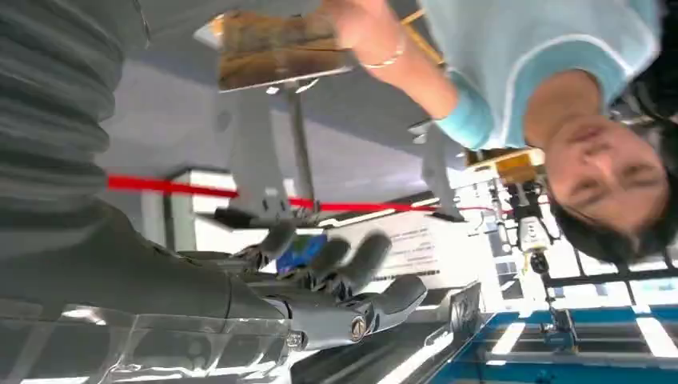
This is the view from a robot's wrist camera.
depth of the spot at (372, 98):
274 centimetres
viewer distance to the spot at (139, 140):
272 centimetres
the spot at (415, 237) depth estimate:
717 centimetres
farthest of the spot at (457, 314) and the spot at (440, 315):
The spot at (440, 315)
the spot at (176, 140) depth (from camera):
283 centimetres
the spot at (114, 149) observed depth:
279 centimetres
